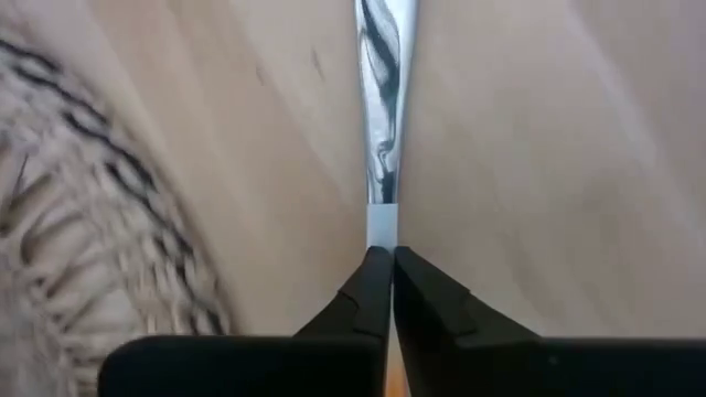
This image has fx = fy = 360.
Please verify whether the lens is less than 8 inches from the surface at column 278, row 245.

Yes.

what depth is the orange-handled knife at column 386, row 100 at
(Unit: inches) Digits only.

3.9

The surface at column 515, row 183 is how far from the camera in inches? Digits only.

4.0

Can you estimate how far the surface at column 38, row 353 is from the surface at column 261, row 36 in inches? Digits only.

5.3

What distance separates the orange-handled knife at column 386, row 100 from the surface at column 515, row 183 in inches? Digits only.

1.7

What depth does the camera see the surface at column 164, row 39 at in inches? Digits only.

4.3

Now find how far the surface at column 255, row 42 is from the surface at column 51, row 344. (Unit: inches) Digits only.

4.9

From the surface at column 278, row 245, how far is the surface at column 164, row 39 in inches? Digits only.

2.9

